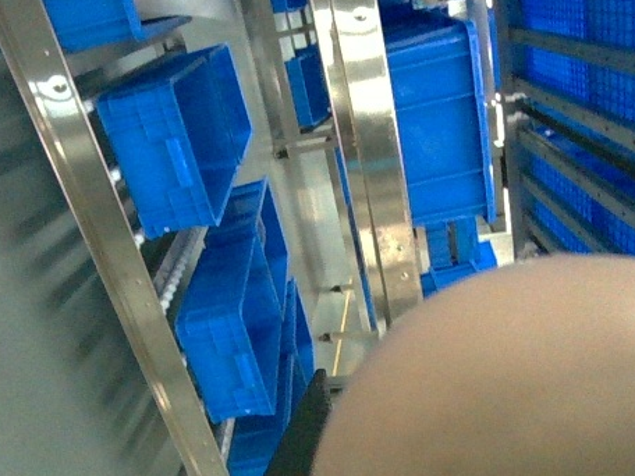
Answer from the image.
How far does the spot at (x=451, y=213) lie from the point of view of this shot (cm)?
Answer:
About 102.7 centimetres
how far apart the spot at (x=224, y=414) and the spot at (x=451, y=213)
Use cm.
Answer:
About 67.8 centimetres
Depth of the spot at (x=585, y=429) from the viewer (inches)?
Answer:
About 2.4 inches
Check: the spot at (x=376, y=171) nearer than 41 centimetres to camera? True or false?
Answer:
False
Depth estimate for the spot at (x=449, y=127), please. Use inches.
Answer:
About 38.5 inches
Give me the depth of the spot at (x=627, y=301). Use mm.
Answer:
About 70 millimetres
